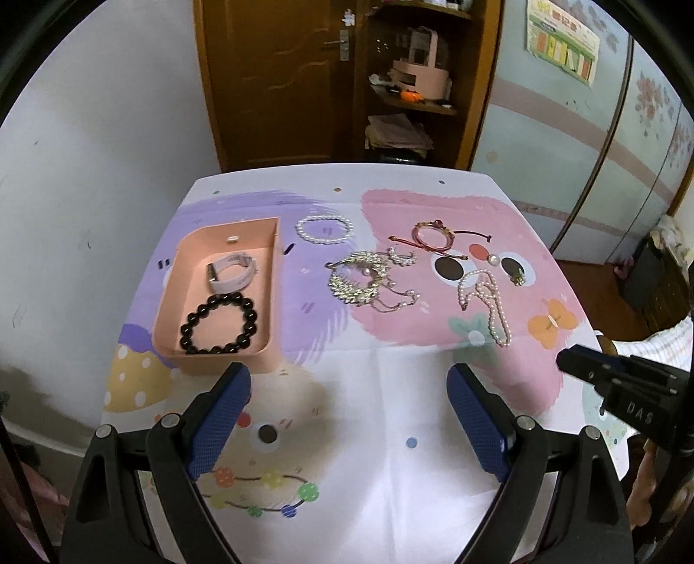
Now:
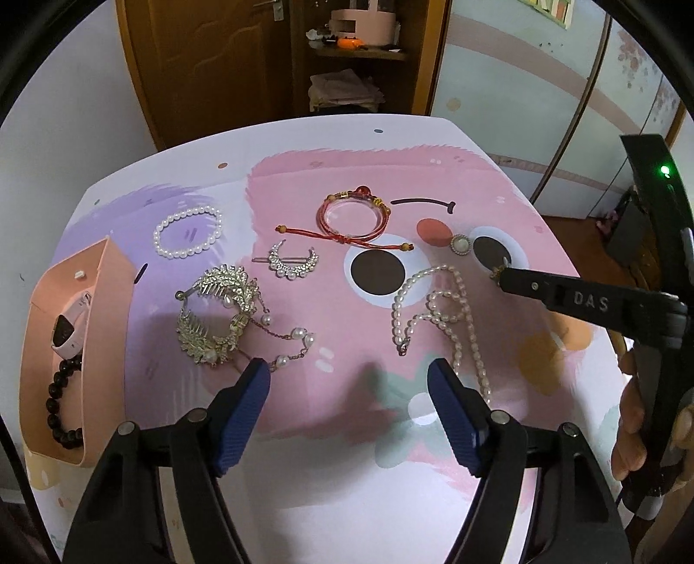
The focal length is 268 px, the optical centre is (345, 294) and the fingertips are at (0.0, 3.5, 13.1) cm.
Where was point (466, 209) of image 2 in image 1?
[498, 240]
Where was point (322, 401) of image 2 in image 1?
[424, 327]
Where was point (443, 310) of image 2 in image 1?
[485, 292]
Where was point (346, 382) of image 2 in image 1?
[437, 319]
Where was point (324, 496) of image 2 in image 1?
[426, 377]
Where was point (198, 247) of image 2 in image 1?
[337, 239]
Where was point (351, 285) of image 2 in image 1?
[435, 273]
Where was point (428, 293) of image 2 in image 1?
[476, 282]
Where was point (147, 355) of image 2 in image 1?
[302, 298]
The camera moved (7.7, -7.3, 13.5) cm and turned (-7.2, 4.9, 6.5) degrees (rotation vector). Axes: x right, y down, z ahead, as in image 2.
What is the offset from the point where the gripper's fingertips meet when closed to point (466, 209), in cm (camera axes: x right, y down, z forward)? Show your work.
Match in image 1: (498, 240)
Lens distortion: too large to triangulate
Depth ≈ 24.6 cm
Right of the camera ≈ 12.5 cm
Down from the camera ≈ -8.7 cm
From the fingertips = (right, down, depth) − fingertips = (12.5, -8.7, 24.6) − (0.0, 3.5, 13.1) = (12.5, -12.2, 11.5) cm
Is that point where the fingertips would close? no
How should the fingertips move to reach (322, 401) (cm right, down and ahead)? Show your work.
Match in image 1: (424, 327)
Lens distortion: small
Corrected for the turn = (424, 327) rotated by (7.2, -4.9, -6.5) degrees = (401, 285)
Parallax in y = 285 − 401 = -116 px
Pixels from centre = 285 − 294 = -9 px
Depth = (focal length × move down − pixels from centre × move ahead) / parallax = (268 × (-7.3) − (-9) × 13.5) / (-116) = (-1956.4 − (-121.5)) / (-116) = -1834.9 / (-116) = 15.8 cm
Right of the camera ≈ -1.5 cm
Down from the camera ≈ 6.8 cm
From the fingertips = (right, down, depth) − fingertips = (-1.5, 6.8, 15.8) − (0.0, 3.5, 13.1) = (-1.5, 3.3, 2.7) cm
Is that point where the fingertips would close? no
